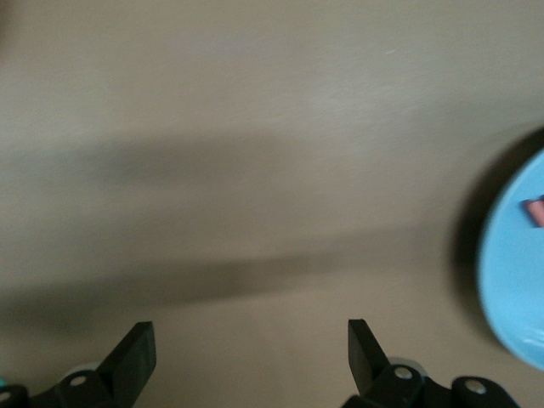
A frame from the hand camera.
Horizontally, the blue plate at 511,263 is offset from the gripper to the right.
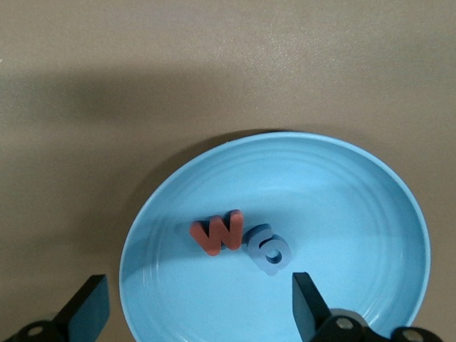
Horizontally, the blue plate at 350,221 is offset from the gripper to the right.
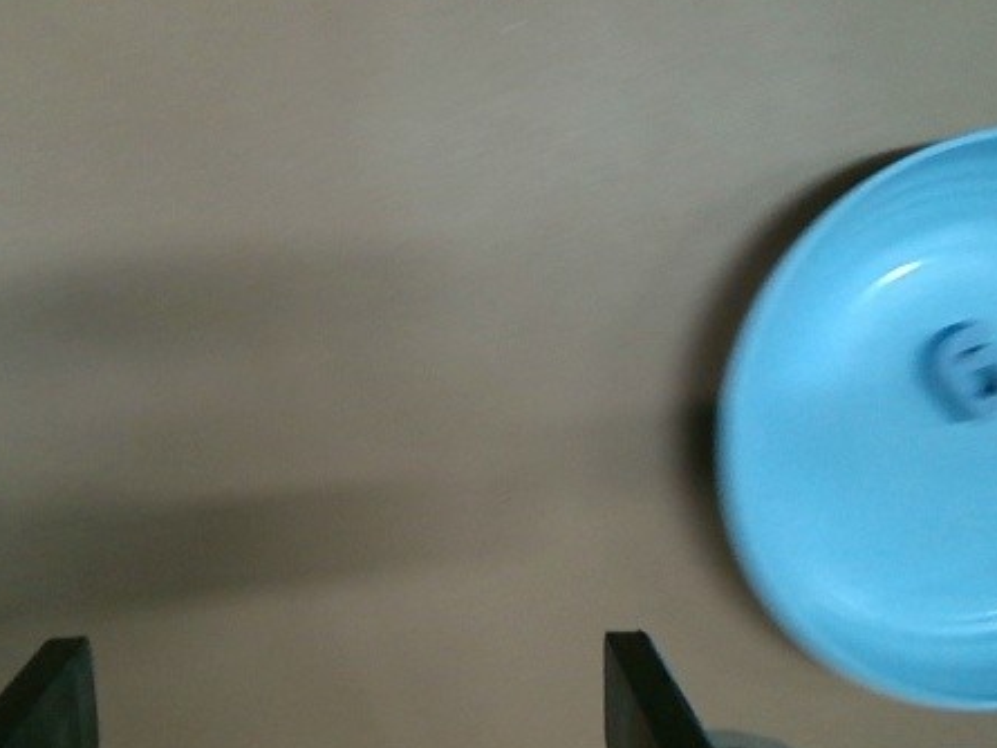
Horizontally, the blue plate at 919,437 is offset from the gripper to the right.
